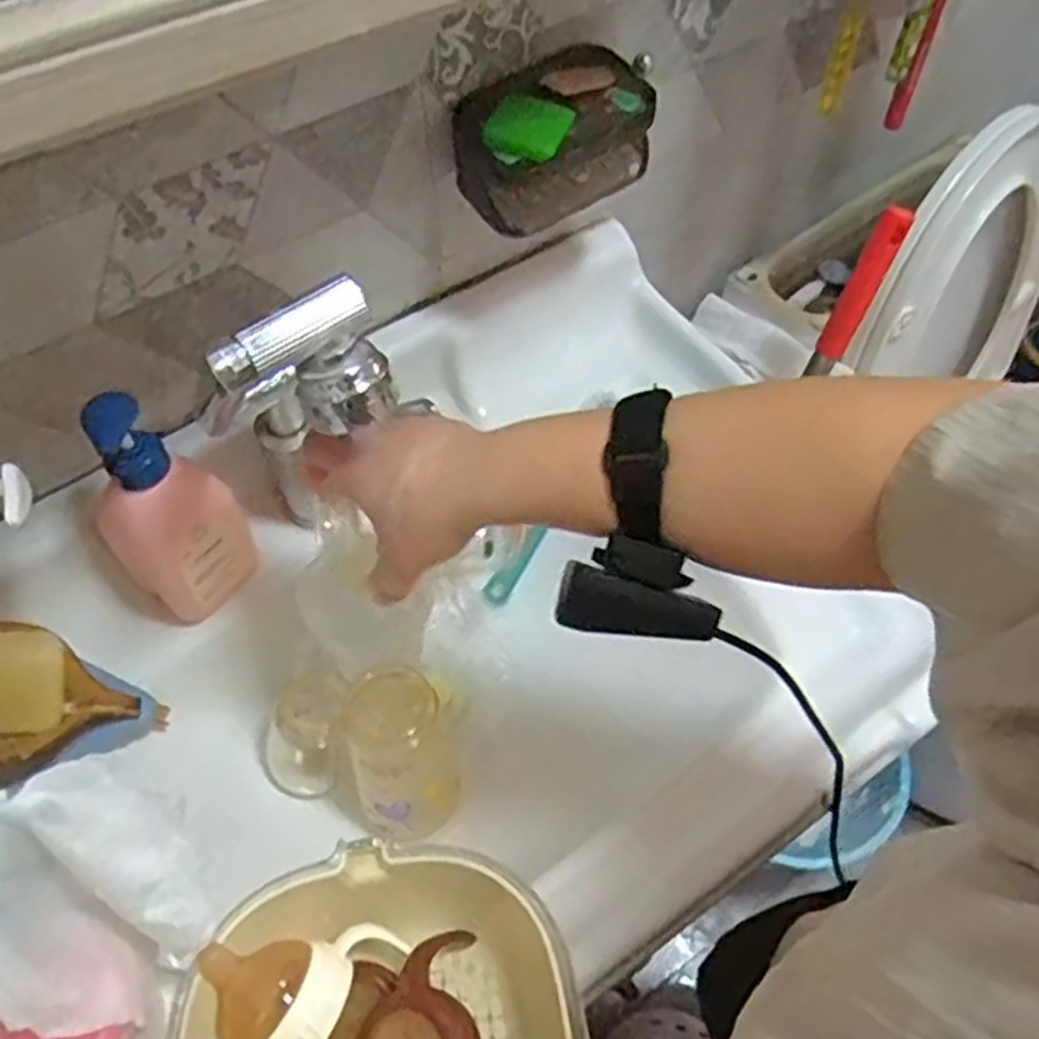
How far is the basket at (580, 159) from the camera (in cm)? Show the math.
Edges: (457, 185), (653, 87)
True size: about 15.4 cm
Size in pixels = sqrt((653 - 457)^2 + (185 - 87)^2) = 219 px
Focal length: about 860 px
Depth = focal length * true size / size in pixels = 860 * 15.4 / 219 = 60.5 cm
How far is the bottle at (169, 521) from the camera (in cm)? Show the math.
Edges: (80, 412), (248, 580)
True size: about 15.8 cm
Size in pixels = sqrt((248 - 80)^2 + (580 - 412)^2) = 238 px
Depth = focal length * true size / size in pixels = 860 * 15.8 / 238 = 57.1 cm
